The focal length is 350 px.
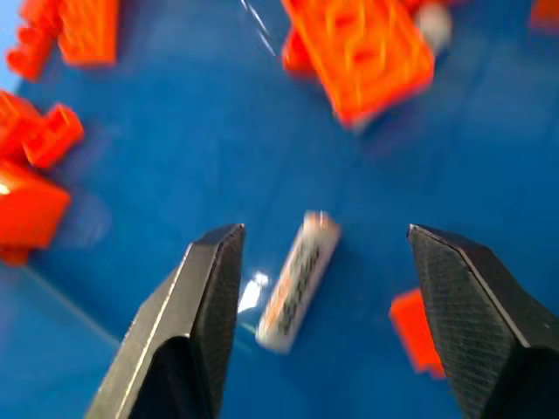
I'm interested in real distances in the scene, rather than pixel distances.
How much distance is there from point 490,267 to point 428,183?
66 mm

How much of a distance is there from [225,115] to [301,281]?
9.4 centimetres

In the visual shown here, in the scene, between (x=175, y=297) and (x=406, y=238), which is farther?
(x=406, y=238)

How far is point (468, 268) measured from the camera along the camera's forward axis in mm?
72

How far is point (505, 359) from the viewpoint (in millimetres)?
60

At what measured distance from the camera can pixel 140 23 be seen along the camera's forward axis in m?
0.209

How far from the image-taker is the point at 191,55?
0.625 ft

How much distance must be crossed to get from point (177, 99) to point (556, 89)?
170 millimetres

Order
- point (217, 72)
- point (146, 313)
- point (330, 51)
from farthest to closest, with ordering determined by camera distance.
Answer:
point (217, 72) > point (330, 51) > point (146, 313)

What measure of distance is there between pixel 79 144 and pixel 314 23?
15.7 cm

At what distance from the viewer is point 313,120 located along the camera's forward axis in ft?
0.509

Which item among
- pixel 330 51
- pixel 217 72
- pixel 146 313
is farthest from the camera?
pixel 217 72

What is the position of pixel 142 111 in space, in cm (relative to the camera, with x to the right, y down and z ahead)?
(-7.5, -5.6, 19.5)

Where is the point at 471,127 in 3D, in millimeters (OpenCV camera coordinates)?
(76, -32, 133)

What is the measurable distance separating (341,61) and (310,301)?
0.092 metres

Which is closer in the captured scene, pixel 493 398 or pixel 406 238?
pixel 493 398

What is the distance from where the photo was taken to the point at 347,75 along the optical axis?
0.124 meters

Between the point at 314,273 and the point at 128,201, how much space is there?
0.370 ft

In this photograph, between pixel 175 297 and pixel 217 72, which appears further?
pixel 217 72

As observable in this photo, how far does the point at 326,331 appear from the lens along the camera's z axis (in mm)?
134

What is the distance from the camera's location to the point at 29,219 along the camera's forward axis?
0.182 m

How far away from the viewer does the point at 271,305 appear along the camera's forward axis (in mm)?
133

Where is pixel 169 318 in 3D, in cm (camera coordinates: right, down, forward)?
(-2.0, 2.0, 6.3)
